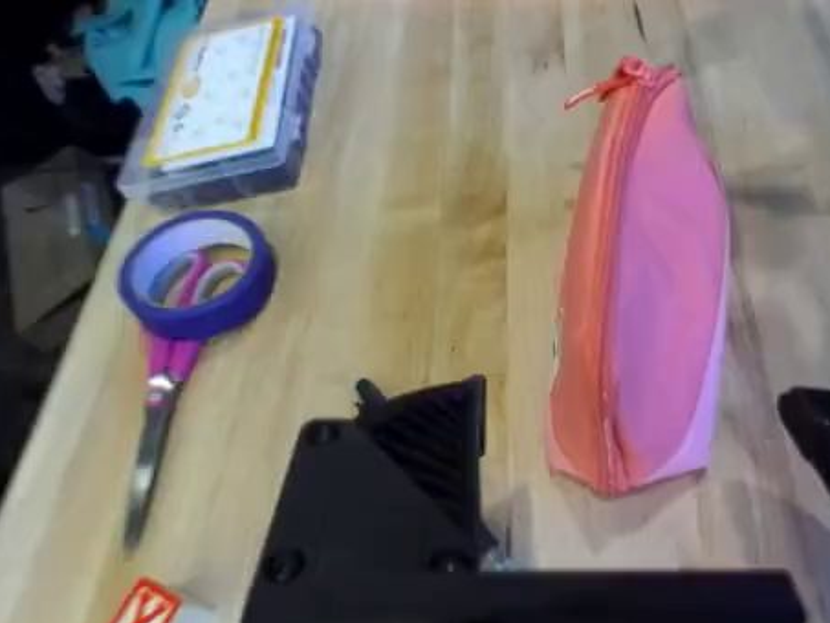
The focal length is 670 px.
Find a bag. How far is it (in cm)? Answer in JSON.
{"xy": [644, 281], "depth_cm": 29.0}
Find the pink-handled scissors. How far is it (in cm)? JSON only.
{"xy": [184, 286], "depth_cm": 45.8}
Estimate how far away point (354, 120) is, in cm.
52.9
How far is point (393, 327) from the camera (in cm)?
41.3
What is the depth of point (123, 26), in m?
1.97
